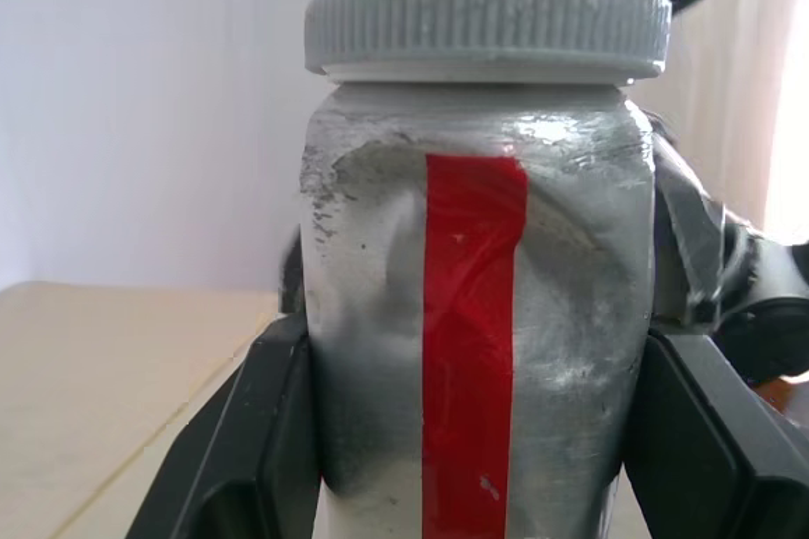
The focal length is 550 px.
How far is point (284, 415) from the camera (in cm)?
6.6
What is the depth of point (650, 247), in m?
0.071
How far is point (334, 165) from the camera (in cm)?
6.7
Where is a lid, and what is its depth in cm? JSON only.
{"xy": [526, 24], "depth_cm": 5.8}
